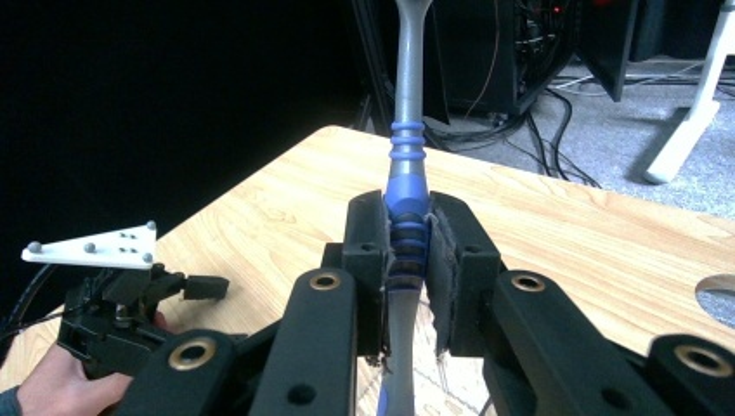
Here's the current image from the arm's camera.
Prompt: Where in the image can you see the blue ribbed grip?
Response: (408,144)

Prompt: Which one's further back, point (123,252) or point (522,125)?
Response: Point (522,125)

